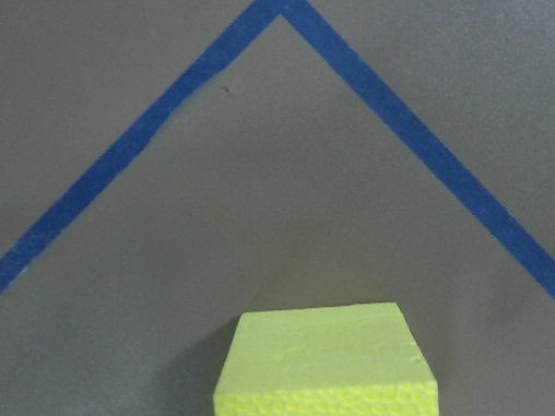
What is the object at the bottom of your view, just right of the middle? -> It is a yellow-green block that looks like foam.
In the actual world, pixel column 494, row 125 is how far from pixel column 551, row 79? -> About 2.6 cm apart.
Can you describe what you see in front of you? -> I see a plain grey surface with two strips of blue tape that meet in a point at the top of the view. A yellow-green block sits between them at the bottom, partly cut off by the edge of the picture, with a shadow to its left.
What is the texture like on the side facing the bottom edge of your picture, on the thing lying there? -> That side has a bumpy, pebbled texture.
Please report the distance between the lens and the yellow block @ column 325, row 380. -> The depth is 14.0 cm.
